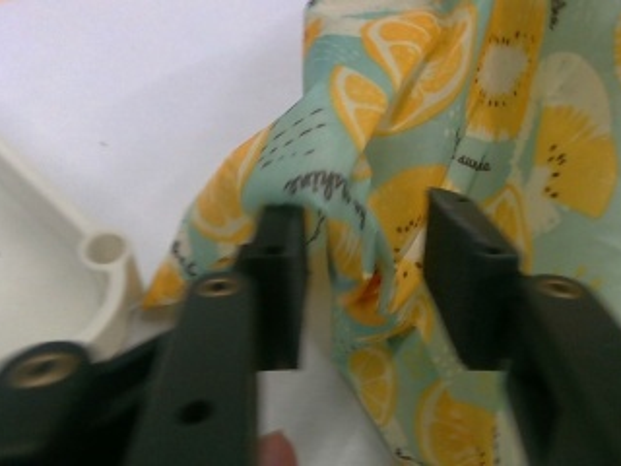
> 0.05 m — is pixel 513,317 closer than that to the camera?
no
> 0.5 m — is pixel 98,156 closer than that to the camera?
yes
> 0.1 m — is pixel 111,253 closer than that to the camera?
no
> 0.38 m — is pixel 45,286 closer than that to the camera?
yes
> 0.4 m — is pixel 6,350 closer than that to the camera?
yes
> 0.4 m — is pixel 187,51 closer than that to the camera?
yes
